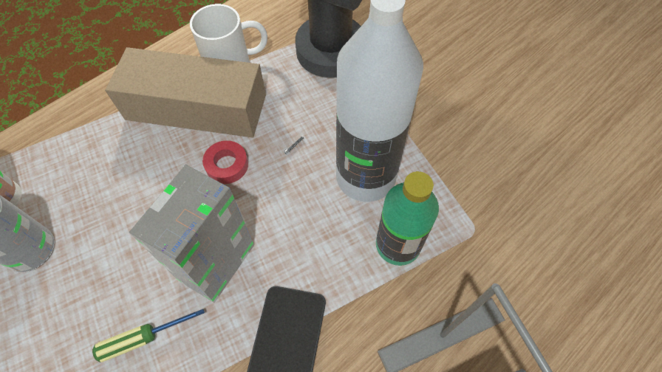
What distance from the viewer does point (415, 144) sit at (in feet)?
2.316

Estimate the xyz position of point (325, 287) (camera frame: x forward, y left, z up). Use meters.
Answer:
(0.602, 0.007, -0.131)

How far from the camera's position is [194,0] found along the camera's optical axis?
1.980m

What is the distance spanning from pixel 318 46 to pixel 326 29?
0.044 m

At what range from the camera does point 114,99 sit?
26.78 inches

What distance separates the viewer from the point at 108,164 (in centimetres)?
69.0

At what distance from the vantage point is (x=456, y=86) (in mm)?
758

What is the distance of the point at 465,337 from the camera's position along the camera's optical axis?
1.843 ft

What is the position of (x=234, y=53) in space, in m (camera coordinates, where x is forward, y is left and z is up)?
(0.715, 0.148, 0.204)

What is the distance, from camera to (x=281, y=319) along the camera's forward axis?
0.575 m

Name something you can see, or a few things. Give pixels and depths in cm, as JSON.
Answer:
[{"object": "screwdriver", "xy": [133, 339], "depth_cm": 55.0}, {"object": "box", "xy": [188, 91], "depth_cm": 66.1}, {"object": "mug", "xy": [221, 26], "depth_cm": 74.6}, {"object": "bottle", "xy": [375, 102], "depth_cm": 46.1}]

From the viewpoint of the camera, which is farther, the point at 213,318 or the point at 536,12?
the point at 536,12

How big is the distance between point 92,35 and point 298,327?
1.790 metres

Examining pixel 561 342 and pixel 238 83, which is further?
pixel 238 83

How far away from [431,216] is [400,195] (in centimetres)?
4.3

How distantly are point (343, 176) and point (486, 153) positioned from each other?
0.757 ft

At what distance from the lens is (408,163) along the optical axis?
2.258ft

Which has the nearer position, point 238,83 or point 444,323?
point 444,323
